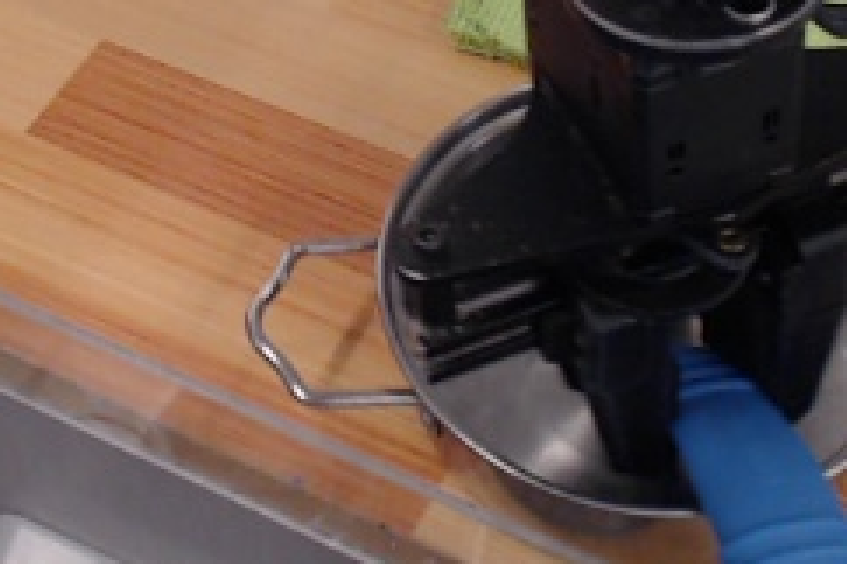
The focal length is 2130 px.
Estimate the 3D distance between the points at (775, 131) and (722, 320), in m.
0.073
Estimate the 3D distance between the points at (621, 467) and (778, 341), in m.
0.035
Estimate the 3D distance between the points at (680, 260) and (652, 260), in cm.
0.5
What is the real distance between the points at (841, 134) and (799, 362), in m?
0.047
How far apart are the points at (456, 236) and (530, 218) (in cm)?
1.2
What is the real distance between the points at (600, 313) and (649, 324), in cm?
0.9
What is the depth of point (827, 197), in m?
0.354
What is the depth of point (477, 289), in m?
0.351
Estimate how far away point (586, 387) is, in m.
0.351
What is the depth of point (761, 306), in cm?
37.0
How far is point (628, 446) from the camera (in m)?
0.365
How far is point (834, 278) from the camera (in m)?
0.355
